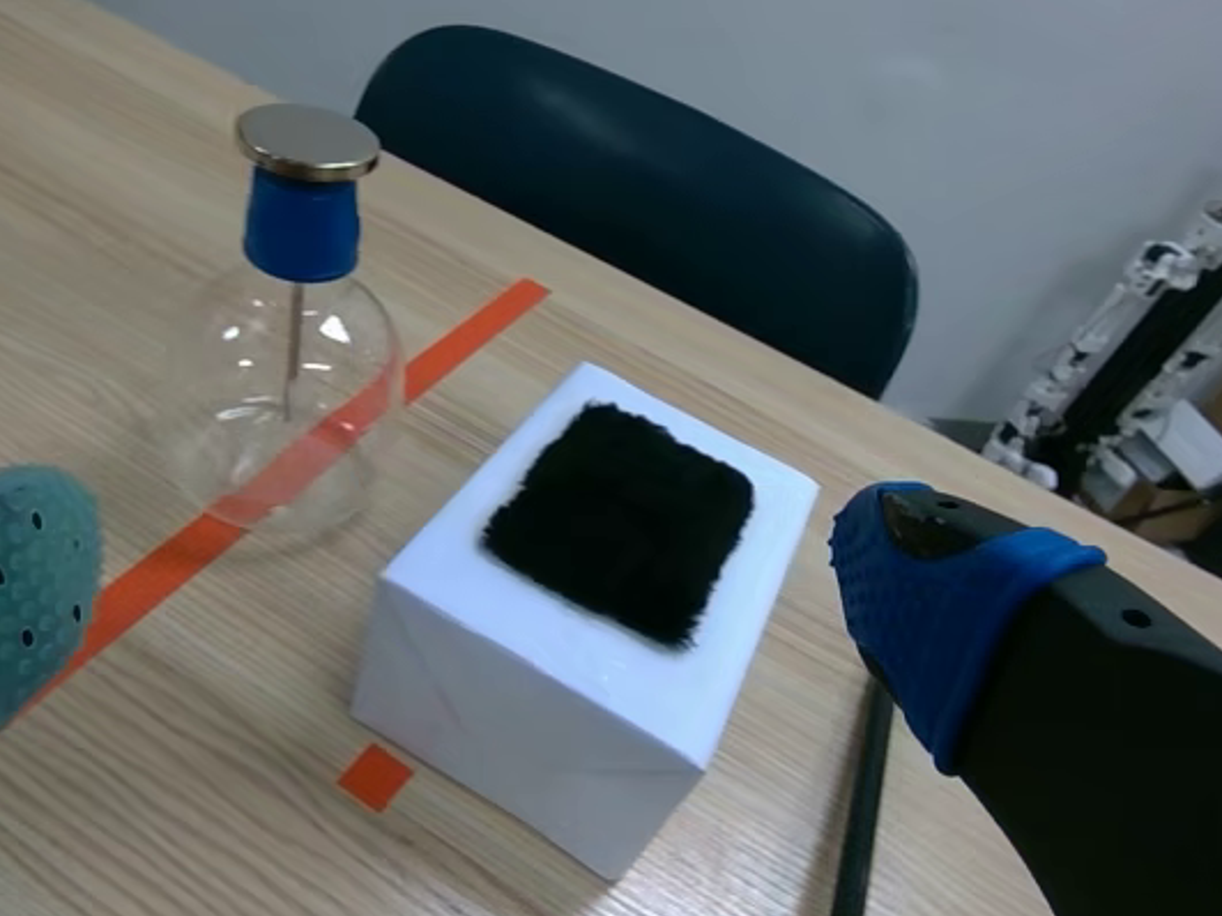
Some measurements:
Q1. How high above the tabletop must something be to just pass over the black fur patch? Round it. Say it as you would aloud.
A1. Nine centimetres.

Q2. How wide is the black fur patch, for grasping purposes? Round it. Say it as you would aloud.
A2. Seven centimetres.

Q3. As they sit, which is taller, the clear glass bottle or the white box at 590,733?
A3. The clear glass bottle.

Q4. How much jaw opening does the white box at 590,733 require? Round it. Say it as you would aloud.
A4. Eleven centimetres.

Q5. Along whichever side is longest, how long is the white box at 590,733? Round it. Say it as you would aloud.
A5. Sixteen centimetres.

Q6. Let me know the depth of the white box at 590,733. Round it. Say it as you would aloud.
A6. Twenty-six centimetres.

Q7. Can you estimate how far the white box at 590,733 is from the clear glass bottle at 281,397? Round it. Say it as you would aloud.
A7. Sixteen centimetres.

